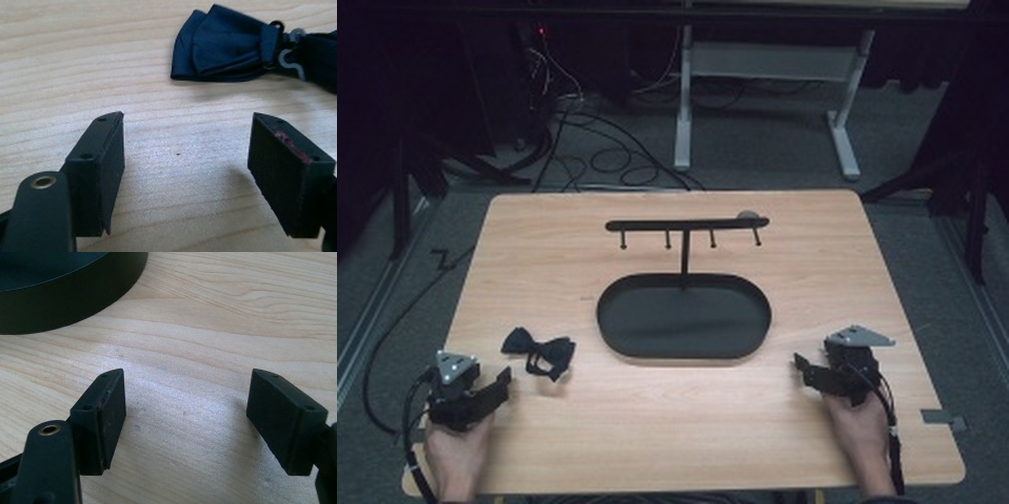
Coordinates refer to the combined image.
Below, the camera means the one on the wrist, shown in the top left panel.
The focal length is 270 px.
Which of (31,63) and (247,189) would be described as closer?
(247,189)

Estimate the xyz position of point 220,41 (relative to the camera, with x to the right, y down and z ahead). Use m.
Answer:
(0.025, -0.041, 0.132)

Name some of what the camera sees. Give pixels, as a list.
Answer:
- bow tie [246,48]

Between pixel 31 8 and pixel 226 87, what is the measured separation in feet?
0.402

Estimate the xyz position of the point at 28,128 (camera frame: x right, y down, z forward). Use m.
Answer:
(-0.061, 0.001, 0.118)

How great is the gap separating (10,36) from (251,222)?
0.150 m

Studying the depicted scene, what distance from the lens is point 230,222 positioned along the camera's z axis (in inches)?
4.06

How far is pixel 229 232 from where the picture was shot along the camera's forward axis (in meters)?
0.101

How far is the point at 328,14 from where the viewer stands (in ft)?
0.546

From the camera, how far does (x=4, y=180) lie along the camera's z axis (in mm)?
106

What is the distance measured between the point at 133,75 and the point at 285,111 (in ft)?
0.246

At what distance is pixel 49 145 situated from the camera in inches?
4.51

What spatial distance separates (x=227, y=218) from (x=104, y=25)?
0.390 ft

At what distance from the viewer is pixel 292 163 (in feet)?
0.235

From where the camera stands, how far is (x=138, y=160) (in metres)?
0.113

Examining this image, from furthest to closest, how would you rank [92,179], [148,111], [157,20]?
1. [157,20]
2. [148,111]
3. [92,179]

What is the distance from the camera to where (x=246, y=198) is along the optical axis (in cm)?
10.8

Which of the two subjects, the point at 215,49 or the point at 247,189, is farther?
the point at 215,49
